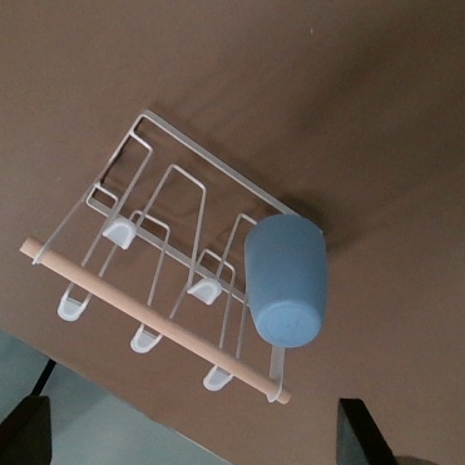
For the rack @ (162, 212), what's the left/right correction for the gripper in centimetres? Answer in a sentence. Lining my fingers up with the rack @ (162, 212) takes a sideways move of 6.1 cm to the left.
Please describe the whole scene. A white wire rack with a wooden rod along one side sits on a plain brown surface, with a blue cup placed upside down on one end of it. The rack has several wire prongs and white plastic feet or tips. Dark gripper fingers show at the bottom edge of the view, and a pale bluish-grey area fills the lower left corner.
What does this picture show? It shows a white wire cup rack with a wooden rod, holding one blue cup, on a brown surface.
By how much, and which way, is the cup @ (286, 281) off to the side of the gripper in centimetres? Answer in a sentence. The lateral offset of the cup @ (286, 281) from the gripper fingertips is 5.7 cm to the right.
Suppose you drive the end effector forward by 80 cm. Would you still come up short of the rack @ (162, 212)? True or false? False.
